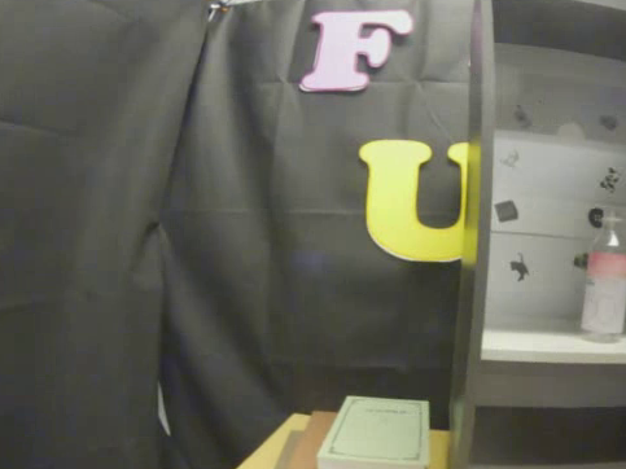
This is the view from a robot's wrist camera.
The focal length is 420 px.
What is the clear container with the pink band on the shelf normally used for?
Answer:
It is a bottle, normally used for holding liquid.
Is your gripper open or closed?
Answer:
I can't tell, because my gripper isn't visible in this view.
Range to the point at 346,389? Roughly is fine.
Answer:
In this image, the depth of the point at 346,389 is roughly 92 centimetres.
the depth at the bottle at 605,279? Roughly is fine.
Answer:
The camera sees the bottle at 605,279 at a depth of 45 centimetres.
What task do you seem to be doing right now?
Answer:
No task is clear from this view, as nothing is being held or moved in sight.
